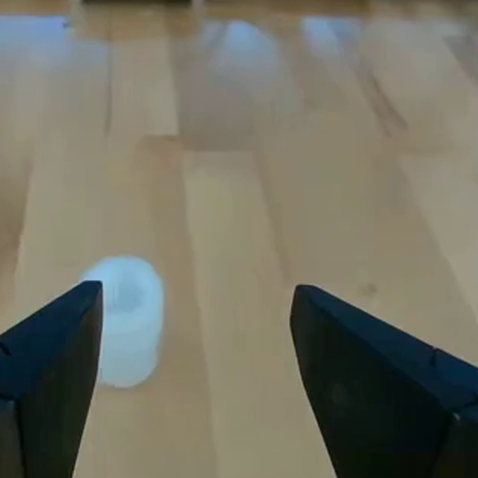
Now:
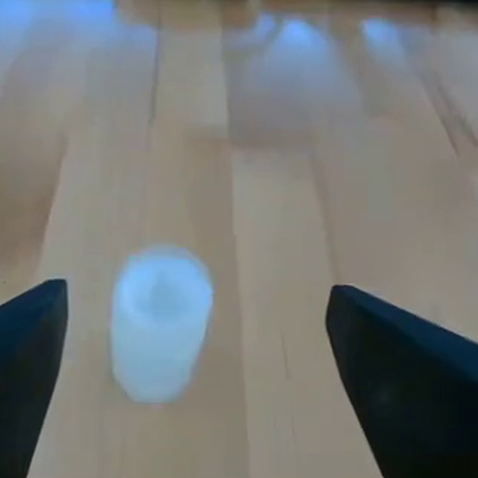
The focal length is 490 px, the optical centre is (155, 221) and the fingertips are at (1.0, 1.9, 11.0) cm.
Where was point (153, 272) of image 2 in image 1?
[113, 278]
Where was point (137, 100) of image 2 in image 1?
[94, 114]
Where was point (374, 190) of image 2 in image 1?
[314, 182]
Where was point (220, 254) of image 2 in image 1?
[177, 253]
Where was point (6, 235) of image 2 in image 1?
out of view
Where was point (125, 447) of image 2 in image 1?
[106, 431]
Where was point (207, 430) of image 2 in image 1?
[175, 411]
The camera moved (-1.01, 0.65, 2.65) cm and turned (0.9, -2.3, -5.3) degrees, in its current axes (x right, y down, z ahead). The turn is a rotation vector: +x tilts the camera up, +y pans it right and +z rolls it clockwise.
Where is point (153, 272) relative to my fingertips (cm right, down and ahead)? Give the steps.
Same point in image 1: (113, 278)
Lens distortion: small
Corrected for the turn = (113, 278) rotated by (-0.9, 2.3, 5.3) degrees = (127, 282)
Disparity in x = 127 − 153 = -26 px
Pixels from centre = 127 − 155 = -28 px
Depth = (focal length × move right − pixels from centre × move ahead) / disparity = (490 × (-1.01) − (-28) × 2.65) / (-26) = (-494.9 − (-74.2)) / (-26) = -420.7 / (-26) = 16.2 cm
Right of the camera = (x − centre x) × depth / focal length = (153 − 155) × 16.2 / 490 = -0.1 cm
Down from the camera = (y − centre y) × depth / focal length = (272 − 221) × 16.2 / 490 = 1.7 cm
Offset = (right, down, depth) − fingertips = (-0.1, 1.7, 16.2) − (1.0, 1.9, 11.0) = (-1.1, -0.2, 5.2) cm
Is that point where the fingertips would close? no
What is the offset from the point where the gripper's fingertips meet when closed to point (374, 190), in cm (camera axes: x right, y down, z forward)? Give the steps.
Same point in image 1: (314, 182)
Lens distortion: small
Corrected for the turn = (314, 182) rotated by (-0.9, 2.3, 5.3) degrees = (338, 205)
Disparity in x = 338 − 374 = -36 px
Pixels from centre = 338 − 155 = 183 px
Depth = (focal length × move right − pixels from centre × move ahead) / disparity = (490 × (-1.01) − 183 × 2.65) / (-36) = (-494.9 − 484.95) / (-36) = -979.85 / (-36) = 27.2 cm
Right of the camera = (x − centre x) × depth / focal length = (374 − 155) × 27.2 / 490 = 12.2 cm
Down from the camera = (y − centre y) × depth / focal length = (190 − 221) × 27.2 / 490 = -1.7 cm
Offset = (right, down, depth) − fingertips = (12.2, -1.7, 27.2) − (1.0, 1.9, 11.0) = (11.2, -3.6, 16.2) cm
Is that point where the fingertips would close? no
